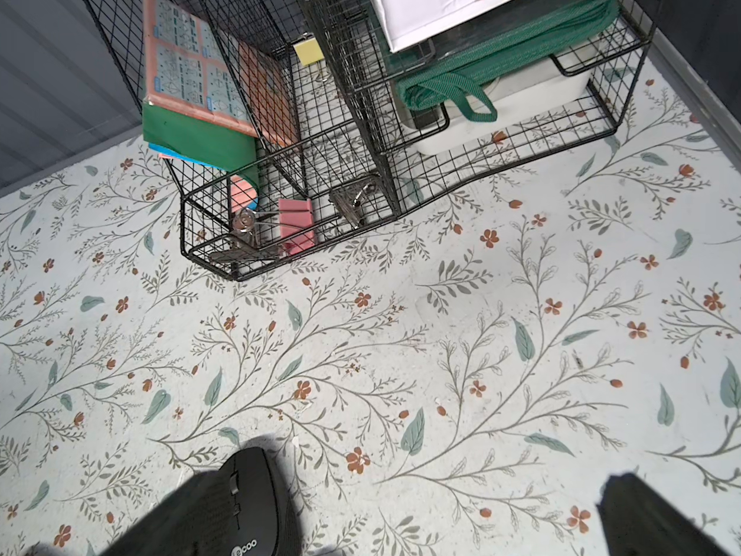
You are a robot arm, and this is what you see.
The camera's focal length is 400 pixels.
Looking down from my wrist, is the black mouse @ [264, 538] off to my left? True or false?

true

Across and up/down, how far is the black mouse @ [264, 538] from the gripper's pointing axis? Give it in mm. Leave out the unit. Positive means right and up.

(-115, -208)

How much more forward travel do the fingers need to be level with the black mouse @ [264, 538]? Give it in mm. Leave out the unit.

114

